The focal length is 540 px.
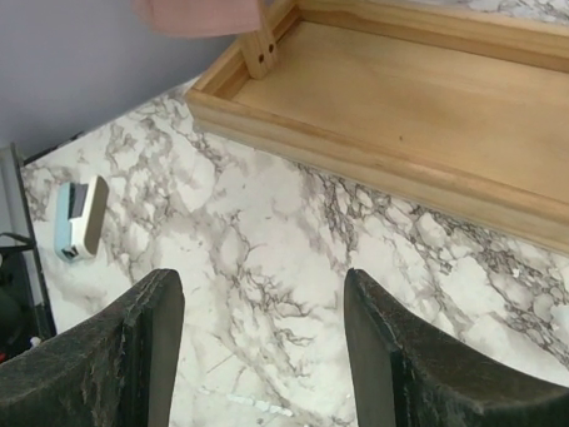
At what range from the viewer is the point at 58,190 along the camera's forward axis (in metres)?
0.629

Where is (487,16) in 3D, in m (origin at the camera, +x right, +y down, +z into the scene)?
(0.226, -0.220, 0.604)

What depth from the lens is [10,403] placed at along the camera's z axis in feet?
0.193

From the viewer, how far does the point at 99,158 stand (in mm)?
685

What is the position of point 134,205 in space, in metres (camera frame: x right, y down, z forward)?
(-0.172, -0.009, 0.620)

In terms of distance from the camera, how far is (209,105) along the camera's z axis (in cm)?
62.0

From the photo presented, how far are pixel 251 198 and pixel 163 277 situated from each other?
454 mm

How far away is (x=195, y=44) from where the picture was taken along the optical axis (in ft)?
2.490

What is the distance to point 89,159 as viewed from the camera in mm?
687

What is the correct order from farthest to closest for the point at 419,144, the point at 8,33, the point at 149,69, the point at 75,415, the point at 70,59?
the point at 149,69
the point at 70,59
the point at 8,33
the point at 419,144
the point at 75,415

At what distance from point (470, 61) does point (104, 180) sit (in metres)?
0.450

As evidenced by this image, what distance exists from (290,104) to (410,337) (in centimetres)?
58.1

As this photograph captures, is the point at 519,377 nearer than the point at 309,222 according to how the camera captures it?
Yes

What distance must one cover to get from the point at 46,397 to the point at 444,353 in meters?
0.057

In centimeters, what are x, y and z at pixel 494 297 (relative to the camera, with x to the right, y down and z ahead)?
(17.9, 7.1, 46.2)

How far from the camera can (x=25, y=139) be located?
742mm

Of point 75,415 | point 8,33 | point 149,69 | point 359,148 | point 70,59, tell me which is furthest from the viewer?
point 149,69

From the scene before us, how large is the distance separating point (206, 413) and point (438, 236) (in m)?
0.262

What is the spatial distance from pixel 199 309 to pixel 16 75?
40.3 cm

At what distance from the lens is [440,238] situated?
50.6 cm

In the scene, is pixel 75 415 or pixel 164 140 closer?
pixel 75 415

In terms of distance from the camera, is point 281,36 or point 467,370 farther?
point 281,36

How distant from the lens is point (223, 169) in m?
0.622
